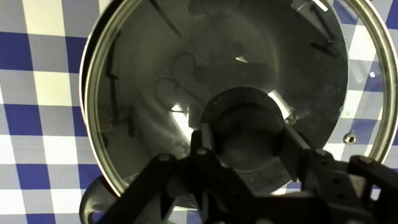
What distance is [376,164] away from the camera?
0.378 feet

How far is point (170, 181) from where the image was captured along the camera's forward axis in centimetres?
11.0

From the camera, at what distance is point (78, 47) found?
0.936 ft

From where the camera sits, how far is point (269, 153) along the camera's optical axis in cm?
15.6

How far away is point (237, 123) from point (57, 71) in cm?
24.8

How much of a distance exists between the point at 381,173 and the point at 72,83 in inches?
12.35

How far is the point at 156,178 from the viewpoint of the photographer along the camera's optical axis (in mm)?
103

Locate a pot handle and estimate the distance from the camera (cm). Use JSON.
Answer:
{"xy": [96, 200], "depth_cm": 24.3}

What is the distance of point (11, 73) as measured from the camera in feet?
0.944

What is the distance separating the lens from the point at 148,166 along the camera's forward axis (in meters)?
0.113

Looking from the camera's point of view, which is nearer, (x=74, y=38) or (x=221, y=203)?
(x=221, y=203)

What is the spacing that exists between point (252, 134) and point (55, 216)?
362 millimetres

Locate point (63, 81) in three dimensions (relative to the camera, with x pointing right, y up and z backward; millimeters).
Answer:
(-167, 37, -298)

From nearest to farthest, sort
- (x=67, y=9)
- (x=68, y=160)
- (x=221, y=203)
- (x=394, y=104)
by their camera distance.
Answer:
(x=221, y=203)
(x=394, y=104)
(x=67, y=9)
(x=68, y=160)

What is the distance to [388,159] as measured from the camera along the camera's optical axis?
404mm

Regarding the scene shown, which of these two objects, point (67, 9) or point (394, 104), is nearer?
point (394, 104)

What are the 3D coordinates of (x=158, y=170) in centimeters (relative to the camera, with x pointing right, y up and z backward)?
(-1.9, -2.7, -10.9)

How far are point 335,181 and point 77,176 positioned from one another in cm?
34.6
